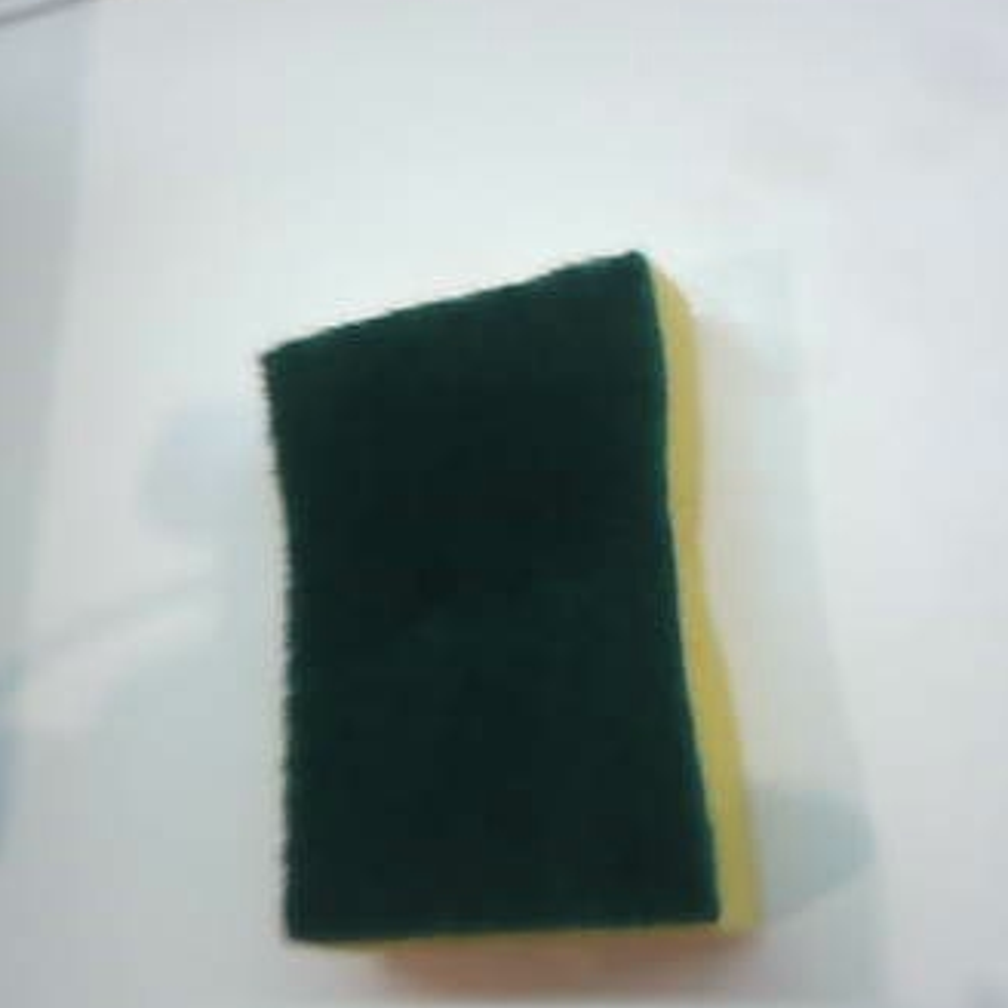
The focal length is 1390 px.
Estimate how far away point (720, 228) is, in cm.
24.2
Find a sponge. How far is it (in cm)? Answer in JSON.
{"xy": [505, 643], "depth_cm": 21.6}
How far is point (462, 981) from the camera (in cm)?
23.8
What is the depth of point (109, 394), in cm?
29.4
